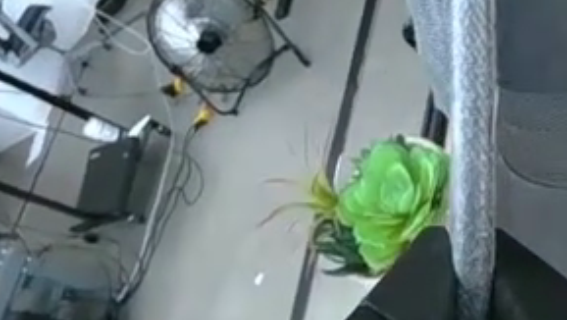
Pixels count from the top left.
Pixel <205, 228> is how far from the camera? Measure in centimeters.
Around 283.9 cm.
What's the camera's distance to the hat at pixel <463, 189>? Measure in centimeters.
Approximately 8.4 cm.
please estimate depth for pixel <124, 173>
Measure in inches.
129.9 in.
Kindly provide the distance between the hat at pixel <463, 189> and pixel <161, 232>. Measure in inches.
I get 122.8 in.
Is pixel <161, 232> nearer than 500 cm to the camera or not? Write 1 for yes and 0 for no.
1
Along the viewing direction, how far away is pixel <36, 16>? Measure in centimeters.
That's 460.6 cm.
